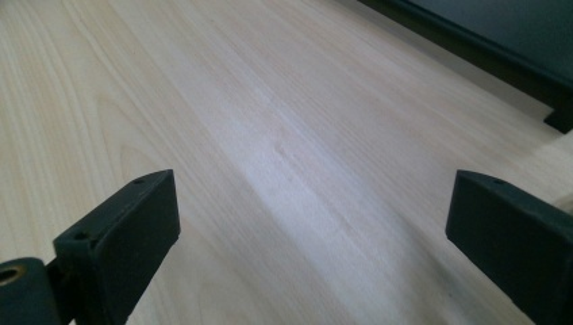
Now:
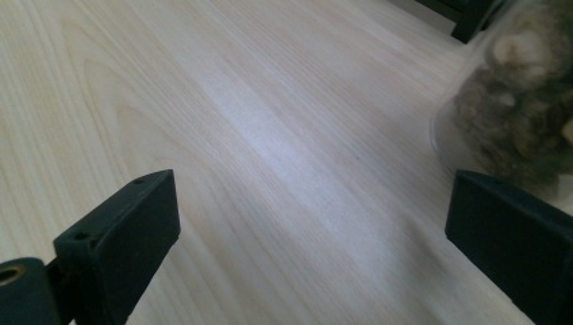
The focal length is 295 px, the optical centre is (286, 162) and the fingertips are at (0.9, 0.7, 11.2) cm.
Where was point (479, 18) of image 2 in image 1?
out of view
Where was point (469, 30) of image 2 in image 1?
[572, 120]
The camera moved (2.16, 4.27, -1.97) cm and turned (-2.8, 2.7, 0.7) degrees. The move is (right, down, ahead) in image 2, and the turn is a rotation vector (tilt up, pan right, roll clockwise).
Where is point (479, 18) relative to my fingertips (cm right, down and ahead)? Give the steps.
Same point in image 1: out of view, so can't triangulate
Depth by eye ~ 14.6 cm
Right of the camera ~ 9.7 cm
Down from the camera ~ -7.2 cm
Offset = (right, down, depth) - fingertips = (9.7, -7.2, 14.6) - (0.9, 0.7, 11.2) = (8.8, -7.9, 3.4) cm
Between the fingers? no
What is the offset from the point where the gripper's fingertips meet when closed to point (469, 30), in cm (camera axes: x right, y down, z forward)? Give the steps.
Same point in image 1: (572, 120)
Lens distortion: small
Without the rotation = (572, 120) rotated by (2.8, -2.7, -0.7) degrees = (548, 104)
Disparity in x = 548 - 469 = 79 px
Pixels from centre = 548 - 286 = 262 px
Depth = (focal length * move right - pixels from centre * move ahead) / disparity = (295 * 2.16 - 262 * (-1.97)) / 79 = (637.2 - (-516.14)) / 79 = 1153.34 / 79 = 14.6 cm
Right of the camera ~ 9.2 cm
Down from the camera ~ -6.6 cm
Offset = (right, down, depth) - fingertips = (9.2, -6.6, 14.6) - (0.9, 0.7, 11.2) = (8.3, -7.3, 3.4) cm
Between the fingers? no
